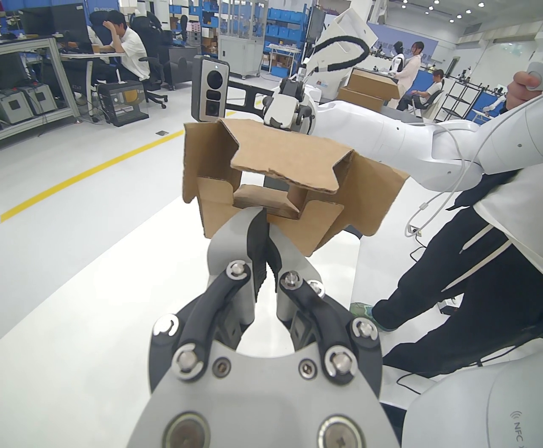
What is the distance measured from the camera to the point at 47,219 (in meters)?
1.329

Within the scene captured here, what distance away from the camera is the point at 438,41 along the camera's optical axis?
4874 mm

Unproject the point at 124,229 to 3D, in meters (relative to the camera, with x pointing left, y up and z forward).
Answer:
(0.968, -0.019, 1.369)

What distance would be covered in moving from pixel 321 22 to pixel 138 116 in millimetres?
6723

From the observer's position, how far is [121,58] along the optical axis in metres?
2.328

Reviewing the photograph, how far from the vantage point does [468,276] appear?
0.568 meters

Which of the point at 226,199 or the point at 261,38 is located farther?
the point at 261,38

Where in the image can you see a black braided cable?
(342, 39)

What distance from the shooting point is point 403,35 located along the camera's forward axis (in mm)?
4942

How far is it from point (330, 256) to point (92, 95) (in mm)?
3233

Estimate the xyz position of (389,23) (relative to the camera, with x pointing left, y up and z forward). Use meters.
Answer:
(-3.471, 5.662, 5.095)

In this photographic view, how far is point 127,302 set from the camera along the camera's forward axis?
0.423 meters

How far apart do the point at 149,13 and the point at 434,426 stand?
482.6 centimetres

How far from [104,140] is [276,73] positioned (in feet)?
19.283

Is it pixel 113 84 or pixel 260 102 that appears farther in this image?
pixel 113 84

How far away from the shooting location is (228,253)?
98 millimetres

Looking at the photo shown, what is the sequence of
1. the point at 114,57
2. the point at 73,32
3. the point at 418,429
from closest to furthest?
the point at 418,429
the point at 73,32
the point at 114,57

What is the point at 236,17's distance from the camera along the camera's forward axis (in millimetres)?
4832
